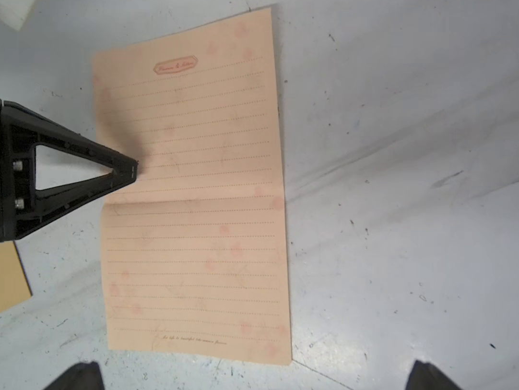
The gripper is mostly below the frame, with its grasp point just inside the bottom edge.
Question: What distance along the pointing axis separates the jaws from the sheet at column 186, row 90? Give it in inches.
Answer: 6.7 inches

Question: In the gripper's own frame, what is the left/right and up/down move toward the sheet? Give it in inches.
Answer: left by 2.0 inches and up by 1.9 inches

